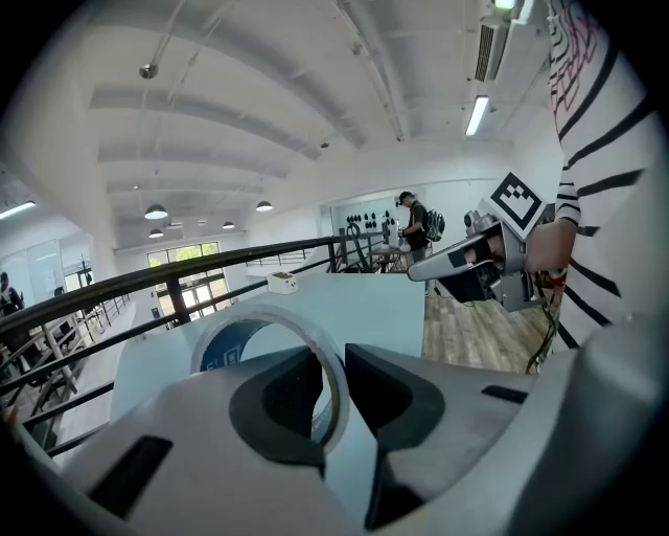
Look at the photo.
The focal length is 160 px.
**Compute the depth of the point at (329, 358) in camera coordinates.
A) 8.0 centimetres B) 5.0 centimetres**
A)

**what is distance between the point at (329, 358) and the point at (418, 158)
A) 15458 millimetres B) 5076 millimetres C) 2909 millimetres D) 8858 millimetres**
B)

